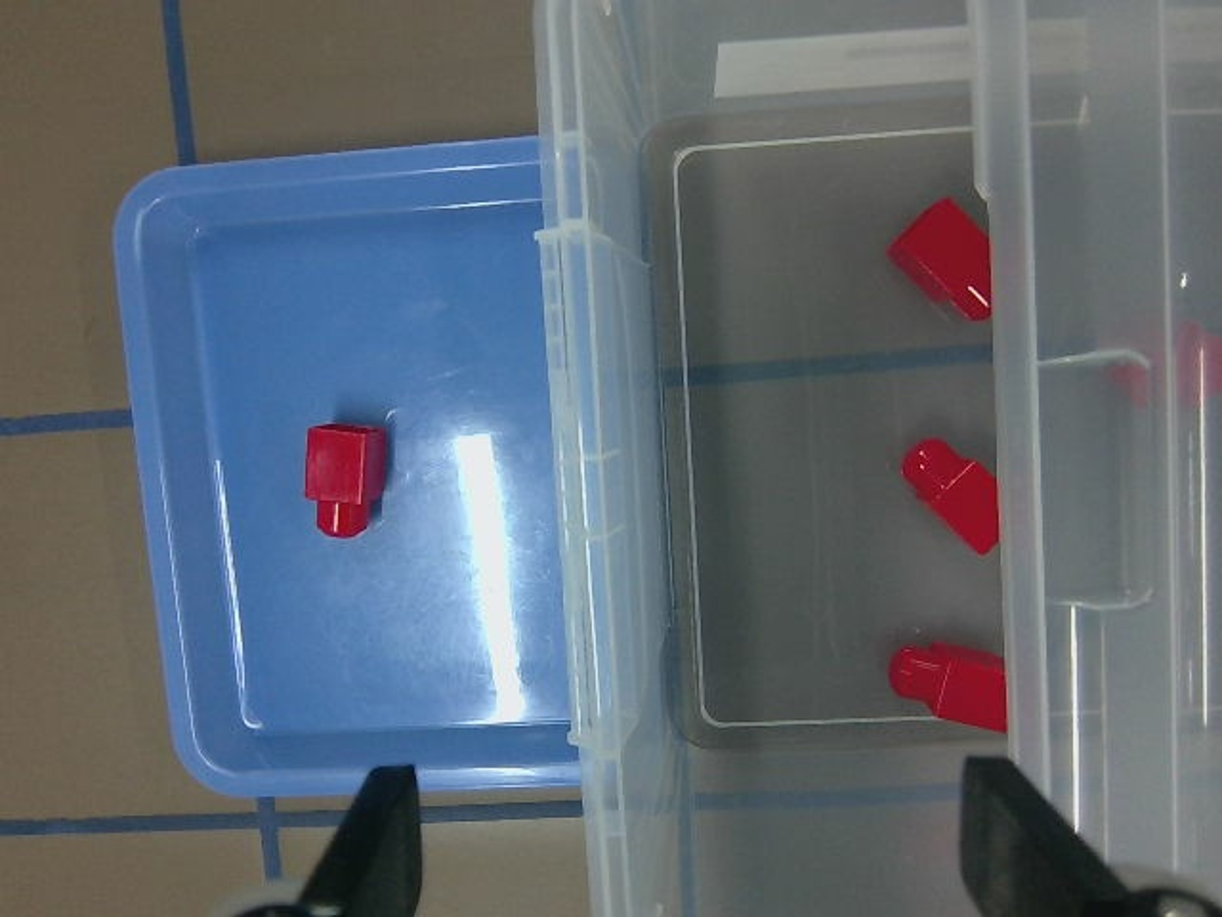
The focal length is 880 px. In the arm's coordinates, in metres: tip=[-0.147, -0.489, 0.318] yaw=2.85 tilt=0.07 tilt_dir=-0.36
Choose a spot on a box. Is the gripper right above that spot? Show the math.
Box: at (749, 367)
Spot straight below the gripper: (679, 509)
Gap right in the image: about 0.038 m
Gap up in the image: about 0.075 m
Image right, in the arm's axes = (cos(yaw), sin(yaw)) = (cos(2.85), sin(2.85)) = (-0.958, 0.287)
Image up, in the arm's axes = (-sin(yaw), cos(yaw)) = (-0.287, -0.958)
Move = gap right * image right + gap up * image up = 0.038 * (-0.958, 0.287) + 0.075 * (-0.287, -0.958) = (-0.058, -0.061) m
Goal = tip + move = (-0.147, -0.489) + (-0.058, -0.061) = (-0.205, -0.550) m
Length of the move = sqrt((-0.058)^2 + (-0.061)^2) = 0.084 m
Lined up (within 0.02 m)? 0.084 >= 0.02, so no
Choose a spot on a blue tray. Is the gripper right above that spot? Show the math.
Blue tray: at (354, 287)
Spot straight below the gripper: (679, 509)
Gap right in the image: about -0.173 m
Gap up in the image: about 0.121 m
Image right, in the arm's axes = (cos(yaw), sin(yaw)) = (cos(2.85), sin(2.85)) = (-0.958, 0.287)
Image up, in the arm's axes = (-sin(yaw), cos(yaw)) = (-0.287, -0.958)
Move = gap right * image right + gap up * image up = -0.173 * (-0.958, 0.287) + 0.121 * (-0.287, -0.958) = (0.131, -0.166) m
Goal = tip + move = (-0.147, -0.489) + (0.131, -0.166) = (-0.016, -0.655) m
Length of the move = sqrt(0.131^2 + (-0.166)^2) = 0.211 m
Lined up (within 0.02 m)? 0.211 >= 0.02, so no
